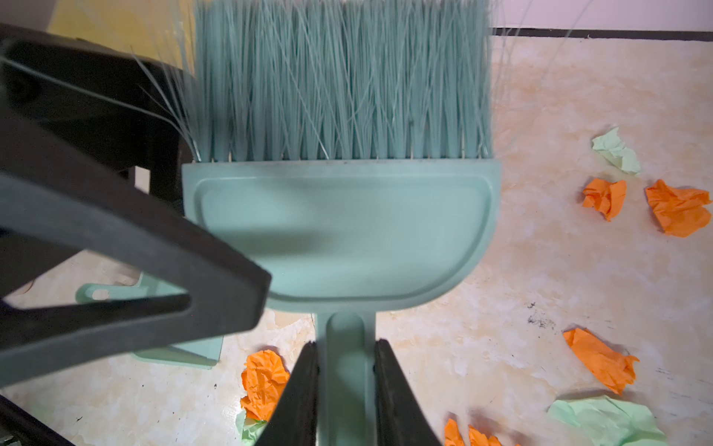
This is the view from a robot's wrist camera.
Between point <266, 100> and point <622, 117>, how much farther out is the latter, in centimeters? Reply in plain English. From the camera, point <622, 117> is more distant than point <266, 100> by 23.9 cm.
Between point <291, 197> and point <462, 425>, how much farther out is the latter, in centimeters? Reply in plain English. From the camera, point <462, 425> is more distant than point <291, 197> by 16.4 cm.
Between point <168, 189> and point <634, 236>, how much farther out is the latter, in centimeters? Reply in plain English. From the camera, point <634, 236> is more distant than point <168, 189> by 16.5 cm.
